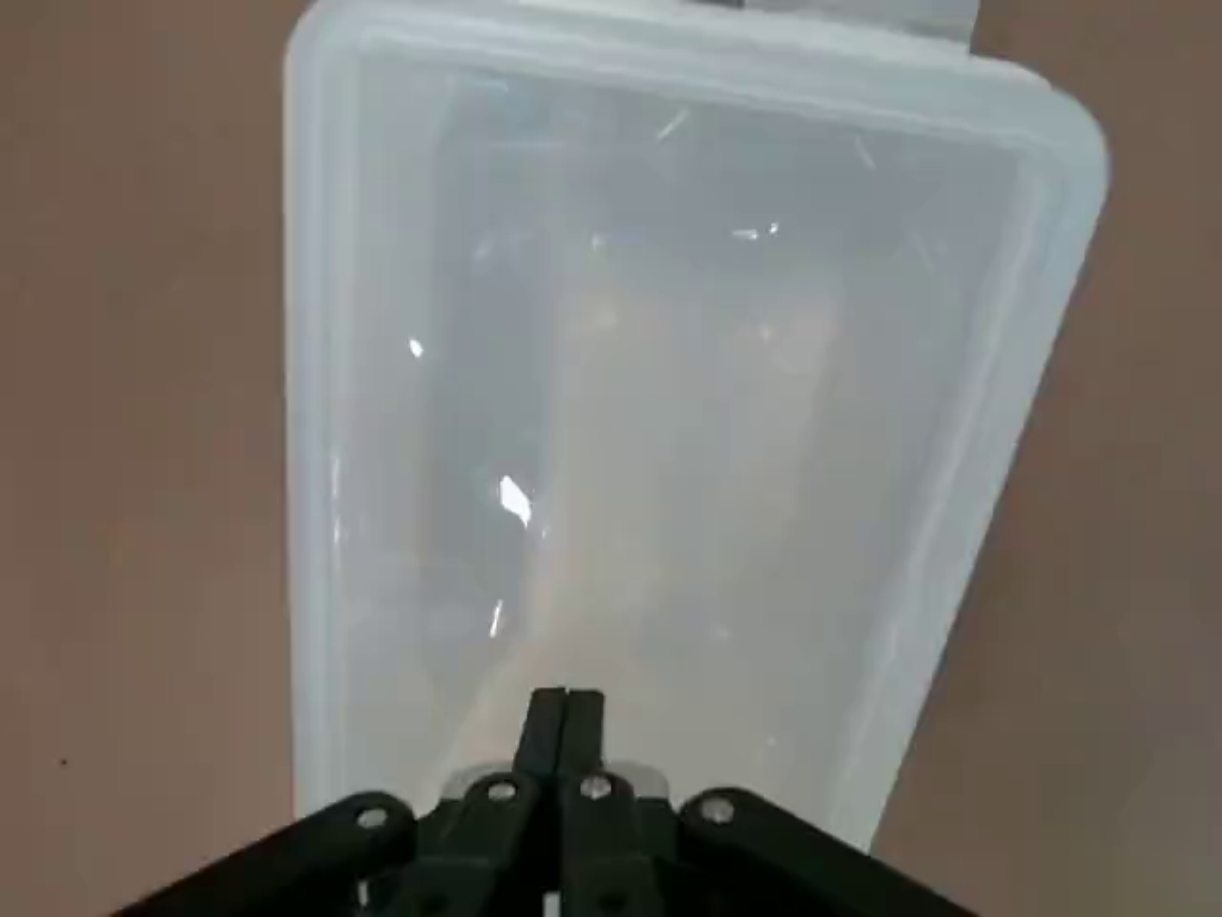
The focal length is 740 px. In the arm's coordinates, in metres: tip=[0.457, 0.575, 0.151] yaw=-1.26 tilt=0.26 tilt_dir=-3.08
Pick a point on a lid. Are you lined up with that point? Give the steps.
Lid: pixel (676, 297)
Where the gripper would land: (612, 485)
Error right in the image ≈ 0.022 m
Error up in the image ≈ 0.069 m
Image right, in the arm's axes = (cos(yaw), sin(yaw)) = (cos(-1.26), sin(-1.26)) = (0.306, -0.952)
Image up, in the arm's axes = (-sin(yaw), cos(yaw)) = (0.952, 0.306)
Move = error right * image right + error up * image up = 0.022 * (0.306, -0.952) + 0.069 * (0.952, 0.306) = (0.072, 0.000) m
Target = tip + move = (0.457, 0.575) + (0.072, 0.000) = (0.529, 0.575) m
Length of the move = sqrt(0.072^2 + 0.000^2) = 0.072 m
Lined up (within 0.02 m)? 0.072 >= 0.02, so no
